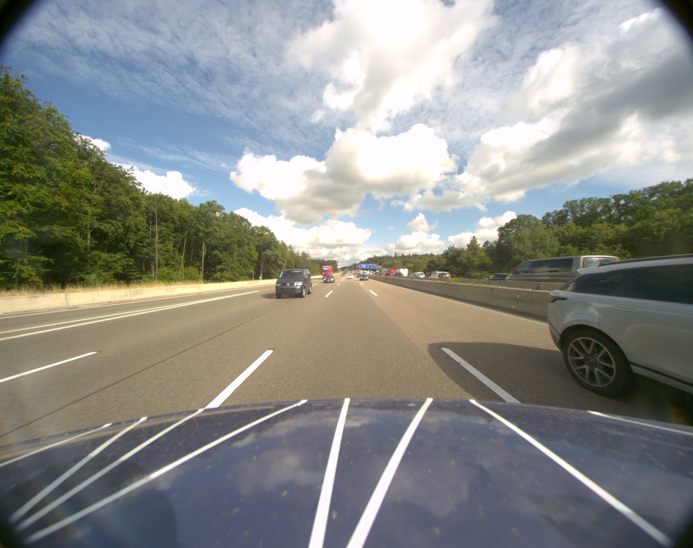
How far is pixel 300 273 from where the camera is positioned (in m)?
17.3

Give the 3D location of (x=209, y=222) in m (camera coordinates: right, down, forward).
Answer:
(-41.99, -16.43, 74.01)

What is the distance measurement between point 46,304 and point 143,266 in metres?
60.9

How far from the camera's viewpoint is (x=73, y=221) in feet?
117

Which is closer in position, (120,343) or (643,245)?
(120,343)

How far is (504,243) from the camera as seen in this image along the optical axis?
3005 inches

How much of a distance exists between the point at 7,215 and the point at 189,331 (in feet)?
134

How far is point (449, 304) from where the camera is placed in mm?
12394

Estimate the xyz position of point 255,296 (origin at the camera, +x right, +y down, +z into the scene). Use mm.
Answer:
(-7202, 1568, 19001)

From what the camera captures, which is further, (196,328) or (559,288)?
(196,328)

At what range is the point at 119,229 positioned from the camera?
4187 cm

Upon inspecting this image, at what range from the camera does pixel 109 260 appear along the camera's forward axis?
4153 cm

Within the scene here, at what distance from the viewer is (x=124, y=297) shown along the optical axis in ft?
53.8

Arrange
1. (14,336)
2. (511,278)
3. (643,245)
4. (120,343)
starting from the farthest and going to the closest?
(643,245) > (14,336) > (120,343) > (511,278)

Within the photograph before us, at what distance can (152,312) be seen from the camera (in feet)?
39.6

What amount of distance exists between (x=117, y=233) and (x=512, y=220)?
328ft

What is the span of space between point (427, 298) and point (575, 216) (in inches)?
3299

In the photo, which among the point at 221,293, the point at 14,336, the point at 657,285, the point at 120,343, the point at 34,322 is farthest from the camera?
the point at 221,293

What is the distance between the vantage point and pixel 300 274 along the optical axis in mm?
17719

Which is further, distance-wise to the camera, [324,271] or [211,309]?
[324,271]

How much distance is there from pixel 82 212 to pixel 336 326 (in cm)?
4518

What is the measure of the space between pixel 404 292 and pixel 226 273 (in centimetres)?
6755

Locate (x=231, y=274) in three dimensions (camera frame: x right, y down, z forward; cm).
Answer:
(-3628, -64, 7623)
